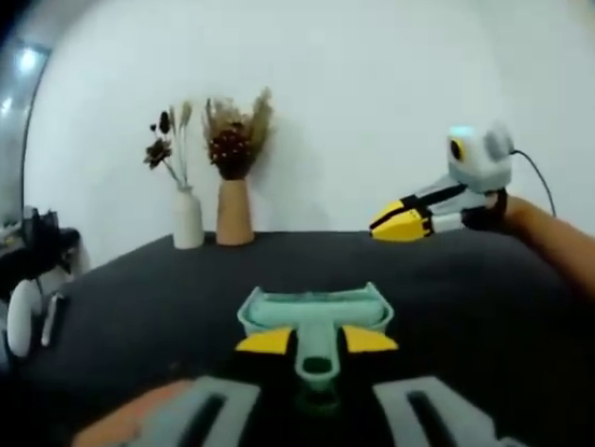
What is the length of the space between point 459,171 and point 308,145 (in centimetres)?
43.7

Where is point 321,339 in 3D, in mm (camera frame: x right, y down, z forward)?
(11, 62, 108)

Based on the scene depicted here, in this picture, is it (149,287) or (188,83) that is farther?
(188,83)

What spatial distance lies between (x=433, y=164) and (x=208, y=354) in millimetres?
687

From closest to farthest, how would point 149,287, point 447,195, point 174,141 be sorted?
point 447,195 → point 149,287 → point 174,141

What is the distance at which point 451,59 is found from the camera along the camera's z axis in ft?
1.568

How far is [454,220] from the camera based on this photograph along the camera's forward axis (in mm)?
188

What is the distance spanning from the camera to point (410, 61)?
50.0 cm

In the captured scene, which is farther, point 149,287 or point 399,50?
point 399,50

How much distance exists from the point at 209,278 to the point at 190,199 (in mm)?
229

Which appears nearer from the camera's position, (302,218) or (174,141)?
(174,141)

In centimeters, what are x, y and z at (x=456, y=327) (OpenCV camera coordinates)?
(15.4, 10.5, 16.4)

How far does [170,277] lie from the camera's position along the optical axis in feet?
1.019

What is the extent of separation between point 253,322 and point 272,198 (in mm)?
472

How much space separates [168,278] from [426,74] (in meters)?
0.835

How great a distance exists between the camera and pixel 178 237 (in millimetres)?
464

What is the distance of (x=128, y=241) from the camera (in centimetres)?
67.8

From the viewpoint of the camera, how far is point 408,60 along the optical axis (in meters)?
0.500

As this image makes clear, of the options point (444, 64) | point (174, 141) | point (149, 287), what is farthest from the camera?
point (444, 64)

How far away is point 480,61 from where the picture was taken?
0.459 meters

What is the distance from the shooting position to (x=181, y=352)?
0.156 metres

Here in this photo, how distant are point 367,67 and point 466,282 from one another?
0.608 metres

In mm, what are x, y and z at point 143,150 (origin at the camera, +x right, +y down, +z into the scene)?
(-531, -242, 609)
